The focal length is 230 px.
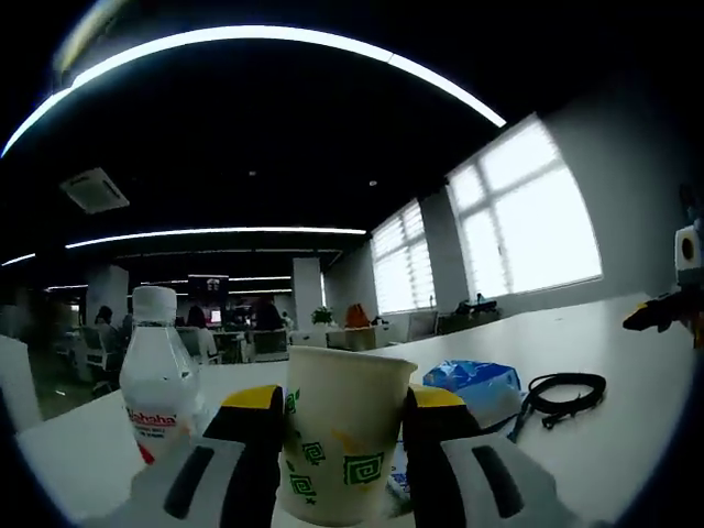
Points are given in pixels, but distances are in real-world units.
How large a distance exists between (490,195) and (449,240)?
896 millimetres

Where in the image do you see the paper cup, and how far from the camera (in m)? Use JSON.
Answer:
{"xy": [341, 435], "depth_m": 0.075}

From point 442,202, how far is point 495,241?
1053 millimetres

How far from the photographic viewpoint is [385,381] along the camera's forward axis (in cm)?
8.2

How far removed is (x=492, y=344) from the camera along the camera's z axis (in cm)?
66.9

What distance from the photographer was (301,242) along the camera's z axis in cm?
531.2

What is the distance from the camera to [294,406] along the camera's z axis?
85 millimetres

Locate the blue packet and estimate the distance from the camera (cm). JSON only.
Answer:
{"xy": [475, 381], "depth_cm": 19.2}

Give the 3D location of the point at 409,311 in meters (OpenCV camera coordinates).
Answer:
(1.104, 0.541, 3.973)

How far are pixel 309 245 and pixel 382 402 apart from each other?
5558 mm

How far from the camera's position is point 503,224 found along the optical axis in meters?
2.140

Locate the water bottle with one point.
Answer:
(158,374)

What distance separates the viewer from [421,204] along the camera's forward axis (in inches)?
137.09

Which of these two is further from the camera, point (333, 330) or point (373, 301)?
point (373, 301)

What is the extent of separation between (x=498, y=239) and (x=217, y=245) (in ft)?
16.981

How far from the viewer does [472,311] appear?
2.129m

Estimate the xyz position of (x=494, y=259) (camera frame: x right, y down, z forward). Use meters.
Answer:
(1.708, -0.253, 2.305)

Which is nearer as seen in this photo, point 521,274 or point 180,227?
point 521,274

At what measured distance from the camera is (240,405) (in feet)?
0.261

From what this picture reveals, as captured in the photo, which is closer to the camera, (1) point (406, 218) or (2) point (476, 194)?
(2) point (476, 194)
